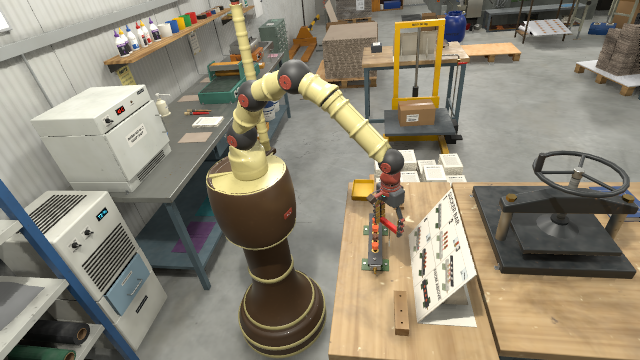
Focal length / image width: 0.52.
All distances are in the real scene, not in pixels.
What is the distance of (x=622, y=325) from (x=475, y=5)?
7548mm

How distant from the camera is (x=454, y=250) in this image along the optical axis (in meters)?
1.148

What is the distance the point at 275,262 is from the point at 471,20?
8.679 metres

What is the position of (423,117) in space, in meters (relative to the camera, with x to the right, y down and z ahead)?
(0.983, -0.593, 3.269)

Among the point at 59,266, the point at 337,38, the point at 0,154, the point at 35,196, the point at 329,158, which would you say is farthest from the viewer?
the point at 337,38

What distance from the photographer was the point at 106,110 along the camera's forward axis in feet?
5.991

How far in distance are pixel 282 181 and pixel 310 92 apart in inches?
21.12

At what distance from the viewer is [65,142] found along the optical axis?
1863 mm

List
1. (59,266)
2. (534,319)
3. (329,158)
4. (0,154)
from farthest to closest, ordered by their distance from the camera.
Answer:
(329,158), (0,154), (59,266), (534,319)

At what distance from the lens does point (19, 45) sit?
5.998ft

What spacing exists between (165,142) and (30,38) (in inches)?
34.18

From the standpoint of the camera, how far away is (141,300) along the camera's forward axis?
7.113 feet

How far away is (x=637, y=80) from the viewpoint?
4277mm

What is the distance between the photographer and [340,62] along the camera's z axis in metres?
5.280

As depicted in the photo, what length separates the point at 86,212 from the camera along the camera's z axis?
176.3 centimetres

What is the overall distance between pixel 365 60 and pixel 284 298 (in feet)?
8.839

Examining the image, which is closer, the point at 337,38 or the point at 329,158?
the point at 329,158

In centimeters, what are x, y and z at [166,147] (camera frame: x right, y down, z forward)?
(-104.3, -22.1, 234.0)

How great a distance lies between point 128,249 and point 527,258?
6.803ft

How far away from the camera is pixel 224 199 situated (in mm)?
1456

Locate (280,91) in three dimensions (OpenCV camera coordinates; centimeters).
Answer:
(-13.1, -29.4, 114.4)

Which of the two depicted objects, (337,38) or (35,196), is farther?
(337,38)

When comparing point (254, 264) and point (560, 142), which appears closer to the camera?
point (254, 264)
